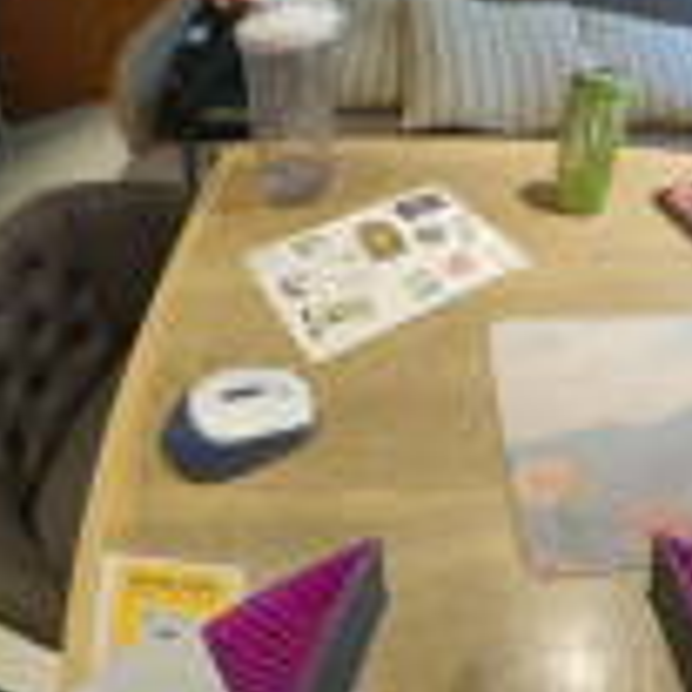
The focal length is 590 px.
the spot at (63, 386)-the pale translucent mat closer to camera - the pale translucent mat
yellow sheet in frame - yes
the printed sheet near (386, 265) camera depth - 51.0 cm
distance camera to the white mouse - 37.8 cm
